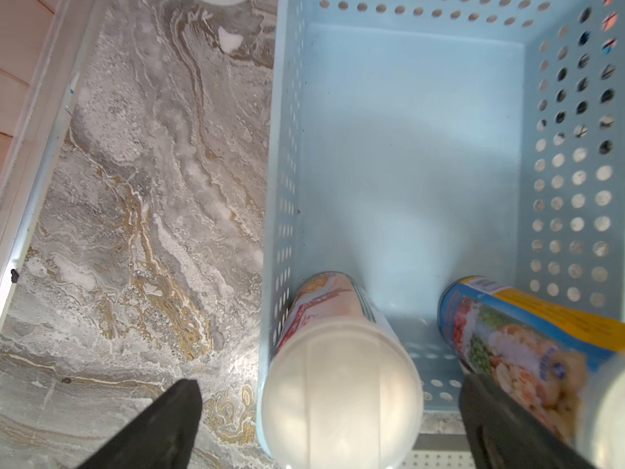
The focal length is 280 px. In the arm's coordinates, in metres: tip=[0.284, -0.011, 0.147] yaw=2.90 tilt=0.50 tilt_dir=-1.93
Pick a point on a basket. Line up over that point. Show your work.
Basket: at (454, 142)
Where the gripper would land: (328, 367)
Gap right in the image ≈ 0.116 m
Gap up in the image ≈ 0.122 m
Image right, in the arm's axes = (cos(yaw), sin(yaw)) = (cos(2.90), sin(2.90)) = (-0.971, 0.239)
Image up, in the arm's axes = (-sin(yaw), cos(yaw)) = (-0.239, -0.971)
Move = gap right × image right + gap up × image up = 0.116 × (-0.971, 0.239) + 0.122 × (-0.239, -0.971) = (-0.142, -0.091) m
Goal = tip + move = (0.284, -0.011) + (-0.142, -0.091) = (0.142, -0.102) m
Length of the move = √((-0.142)² + (-0.091)²) = 0.169 m
Lined up to begin with (within 0.02 m)? 0.169 ≥ 0.02, so no
